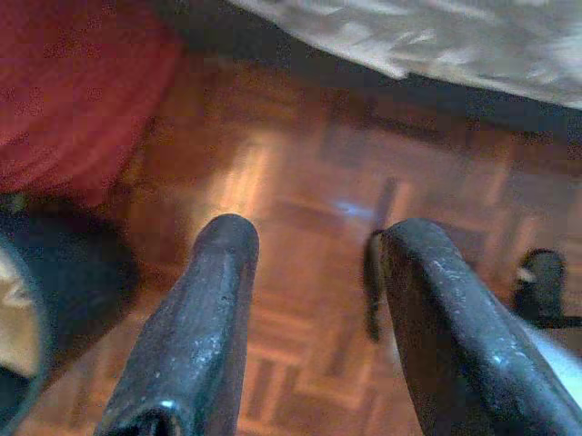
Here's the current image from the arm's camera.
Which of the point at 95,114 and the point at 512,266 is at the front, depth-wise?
the point at 95,114
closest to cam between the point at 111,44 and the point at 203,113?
the point at 111,44
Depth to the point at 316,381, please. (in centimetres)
69.1 cm
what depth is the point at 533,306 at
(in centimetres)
64.6 cm
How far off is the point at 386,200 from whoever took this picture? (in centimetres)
65.4 cm
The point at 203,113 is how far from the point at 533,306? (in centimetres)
68.3 cm
